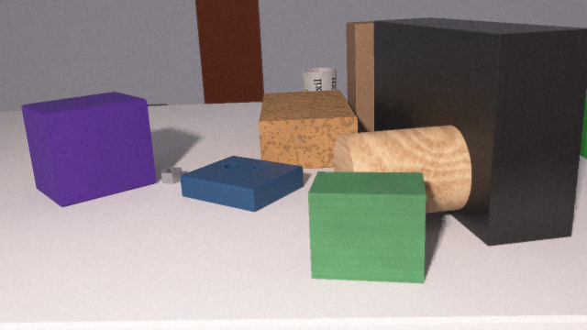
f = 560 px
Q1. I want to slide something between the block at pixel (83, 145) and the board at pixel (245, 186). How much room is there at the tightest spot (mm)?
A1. 39

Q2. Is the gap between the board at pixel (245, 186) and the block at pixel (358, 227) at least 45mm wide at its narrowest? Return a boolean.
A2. true

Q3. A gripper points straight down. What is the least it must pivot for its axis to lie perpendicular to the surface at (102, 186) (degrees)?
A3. 90

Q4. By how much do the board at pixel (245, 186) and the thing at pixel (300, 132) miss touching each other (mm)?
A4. 17

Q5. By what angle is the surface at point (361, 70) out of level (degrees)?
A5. 90

